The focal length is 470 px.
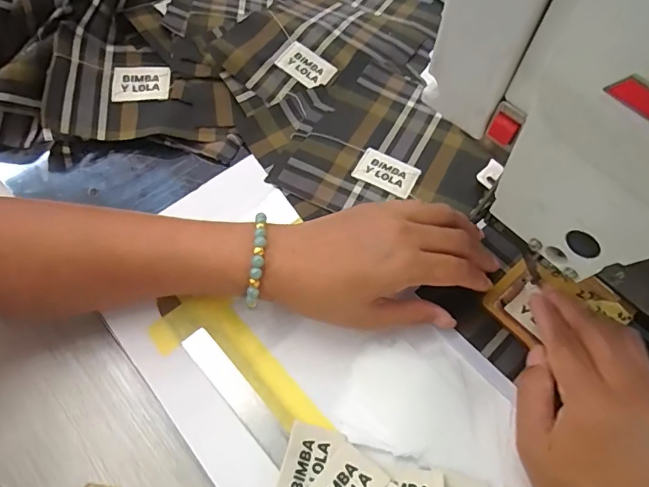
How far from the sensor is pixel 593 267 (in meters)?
0.25

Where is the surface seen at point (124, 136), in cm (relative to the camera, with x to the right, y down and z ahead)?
(-16.7, -9.0, 39.4)

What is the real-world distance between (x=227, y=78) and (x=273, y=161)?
3.51 inches

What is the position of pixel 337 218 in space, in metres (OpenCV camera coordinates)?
(0.009, -0.016, 0.316)

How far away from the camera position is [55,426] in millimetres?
315

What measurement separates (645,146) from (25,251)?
1.005ft

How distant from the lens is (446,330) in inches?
13.00

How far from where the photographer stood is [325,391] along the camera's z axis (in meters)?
0.31

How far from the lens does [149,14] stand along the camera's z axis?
43.2 centimetres

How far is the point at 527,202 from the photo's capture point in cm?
26.1

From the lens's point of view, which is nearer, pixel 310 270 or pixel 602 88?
pixel 602 88

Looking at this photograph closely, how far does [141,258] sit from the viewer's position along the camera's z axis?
0.29m

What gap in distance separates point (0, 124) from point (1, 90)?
0.03 metres

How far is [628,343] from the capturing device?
11.02 inches

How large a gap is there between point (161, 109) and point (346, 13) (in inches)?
8.93

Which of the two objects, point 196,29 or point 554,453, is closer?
point 554,453

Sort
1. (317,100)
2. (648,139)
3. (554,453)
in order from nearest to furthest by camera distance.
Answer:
(648,139) → (554,453) → (317,100)

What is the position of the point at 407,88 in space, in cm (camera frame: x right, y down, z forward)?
(7.9, -14.8, 45.5)

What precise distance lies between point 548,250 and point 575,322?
0.06m

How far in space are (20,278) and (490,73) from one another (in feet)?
0.92

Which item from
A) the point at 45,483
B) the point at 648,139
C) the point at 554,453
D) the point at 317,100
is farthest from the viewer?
the point at 317,100

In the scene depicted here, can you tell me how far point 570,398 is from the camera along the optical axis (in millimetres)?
265

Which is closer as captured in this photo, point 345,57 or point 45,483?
point 45,483
